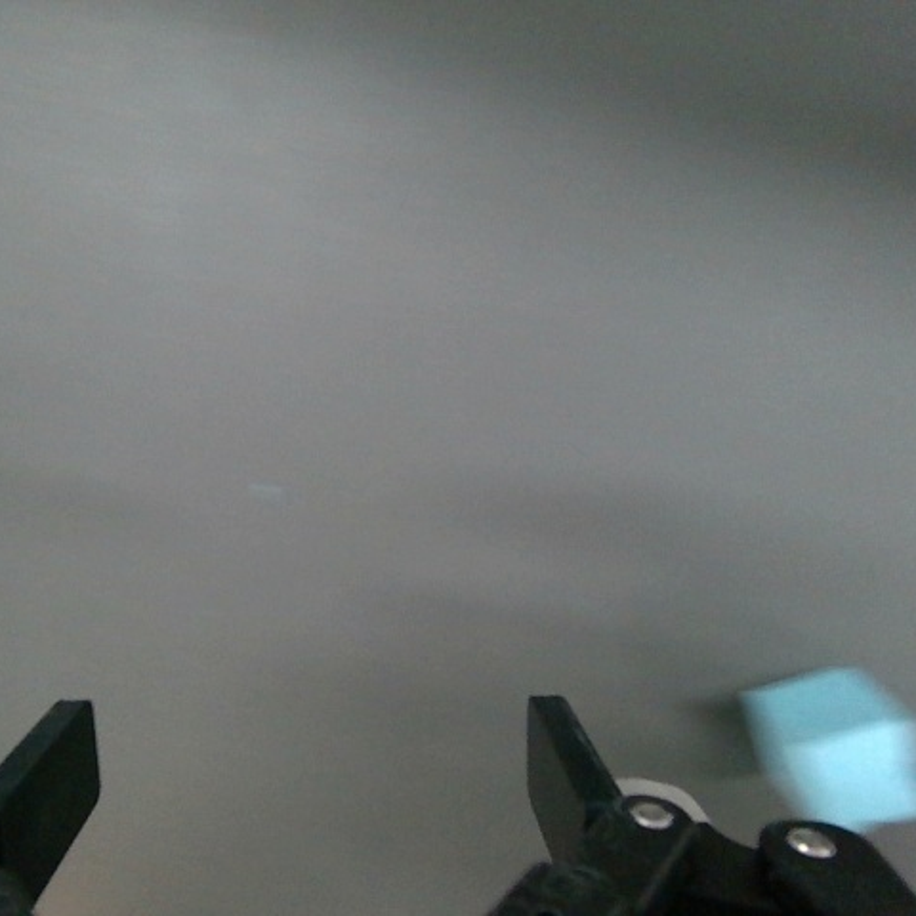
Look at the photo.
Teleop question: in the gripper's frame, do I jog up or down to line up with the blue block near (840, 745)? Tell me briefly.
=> Shift down.
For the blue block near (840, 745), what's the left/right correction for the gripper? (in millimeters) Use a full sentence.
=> The side offset from the fingertips to the blue block near (840, 745) works out to 276 millimeters to the right.
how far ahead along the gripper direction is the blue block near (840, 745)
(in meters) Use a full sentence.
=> Projected onto the approach axis, the distance from the fingertips to the blue block near (840, 745) comes to 0.233 meters.
